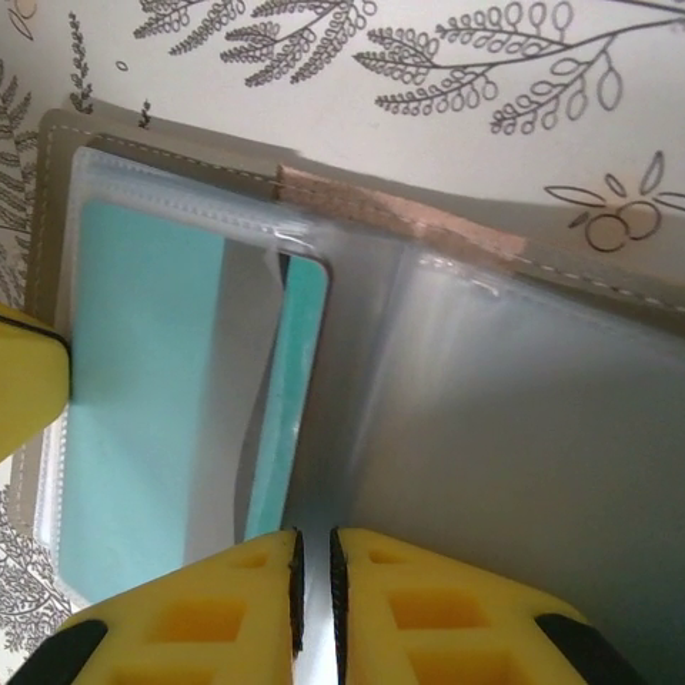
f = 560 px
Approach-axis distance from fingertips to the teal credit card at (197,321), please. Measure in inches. 0.7 inches along the approach axis.
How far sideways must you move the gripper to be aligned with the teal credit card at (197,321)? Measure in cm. That's 2.0 centimeters left.
